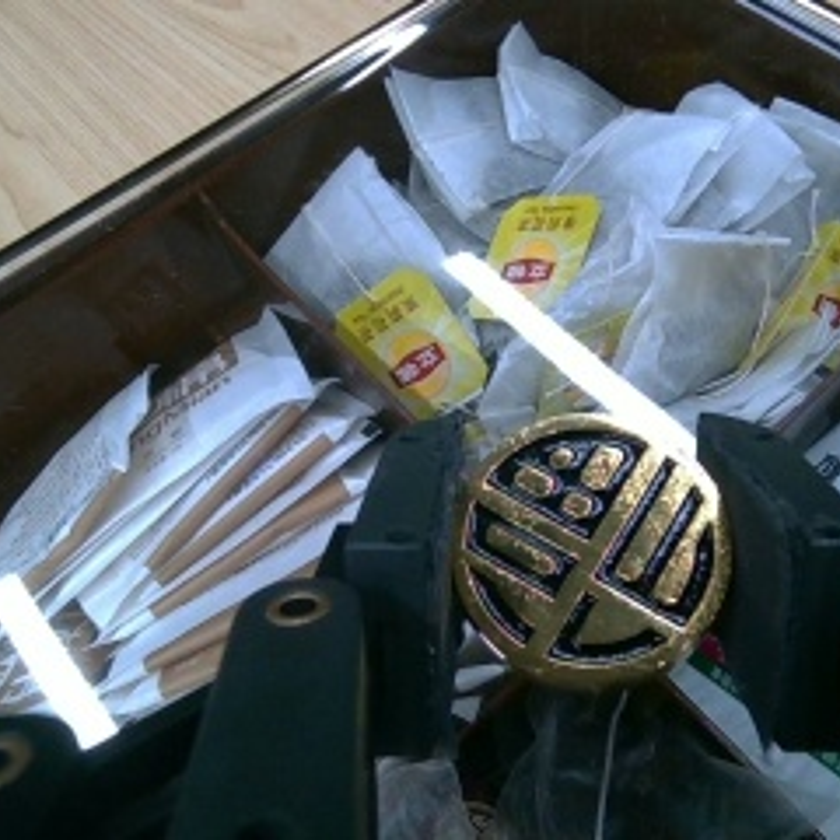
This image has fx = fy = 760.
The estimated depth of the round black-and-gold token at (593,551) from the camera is 8.7 cm.
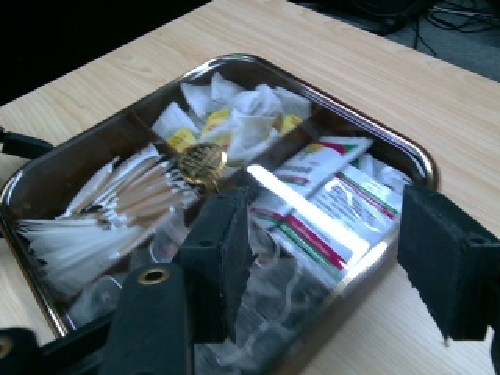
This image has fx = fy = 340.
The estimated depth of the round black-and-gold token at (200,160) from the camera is 23.4 cm.
